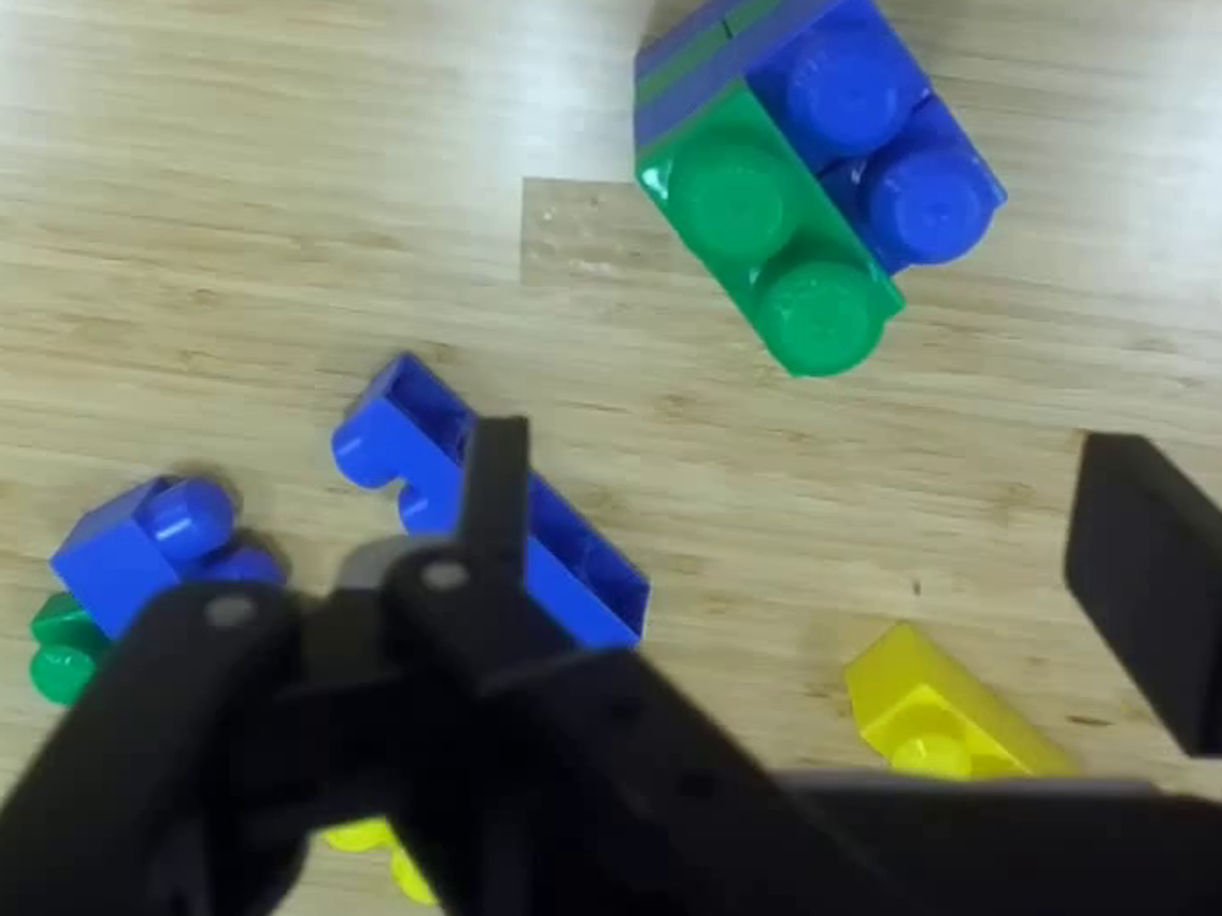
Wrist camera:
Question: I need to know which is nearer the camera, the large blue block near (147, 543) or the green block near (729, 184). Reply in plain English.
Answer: The green block, it seems.

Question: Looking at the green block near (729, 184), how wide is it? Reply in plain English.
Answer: roughly 0.030 metres

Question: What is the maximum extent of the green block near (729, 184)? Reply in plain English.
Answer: It comes to about 0.064 metres.

